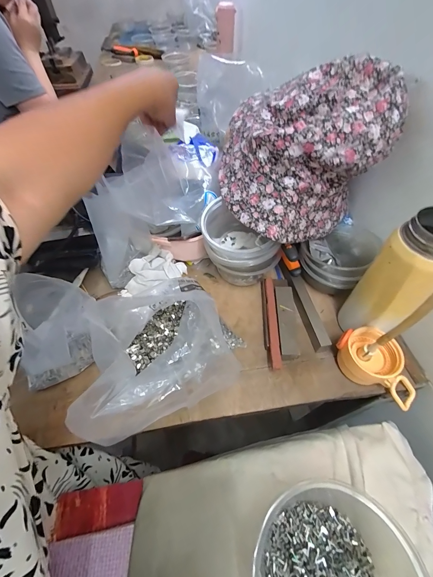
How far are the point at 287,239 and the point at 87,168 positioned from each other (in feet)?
0.829

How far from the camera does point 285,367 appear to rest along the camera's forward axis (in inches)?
13.99

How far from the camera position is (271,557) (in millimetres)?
262

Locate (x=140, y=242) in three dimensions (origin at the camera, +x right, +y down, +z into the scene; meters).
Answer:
(-0.122, -0.074, 0.419)

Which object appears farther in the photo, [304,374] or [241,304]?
[241,304]

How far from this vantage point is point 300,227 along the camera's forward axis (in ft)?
1.199

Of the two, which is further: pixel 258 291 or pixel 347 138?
pixel 258 291

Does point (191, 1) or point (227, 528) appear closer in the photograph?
point (227, 528)

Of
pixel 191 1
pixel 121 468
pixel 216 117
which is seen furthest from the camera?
pixel 191 1

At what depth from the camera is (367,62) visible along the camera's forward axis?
30.0cm

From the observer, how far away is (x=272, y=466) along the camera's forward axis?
0.316 m

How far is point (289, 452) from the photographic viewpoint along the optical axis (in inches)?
12.91

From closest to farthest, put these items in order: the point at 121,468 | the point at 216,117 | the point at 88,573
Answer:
the point at 88,573
the point at 121,468
the point at 216,117

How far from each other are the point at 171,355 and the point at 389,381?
0.888 ft

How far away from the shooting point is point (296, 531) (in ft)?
0.870

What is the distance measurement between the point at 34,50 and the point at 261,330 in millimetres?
1112

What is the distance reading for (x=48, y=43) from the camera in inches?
42.80

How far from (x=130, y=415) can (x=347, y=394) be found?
26.5 cm

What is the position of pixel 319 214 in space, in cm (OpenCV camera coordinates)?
(14.9, -10.7, 37.5)

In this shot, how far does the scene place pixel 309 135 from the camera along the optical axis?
273 millimetres

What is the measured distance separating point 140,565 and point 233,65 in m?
0.771

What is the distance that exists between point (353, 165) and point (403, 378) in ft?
0.891

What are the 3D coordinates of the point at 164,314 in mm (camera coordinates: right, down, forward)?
(-78, 39, 390)
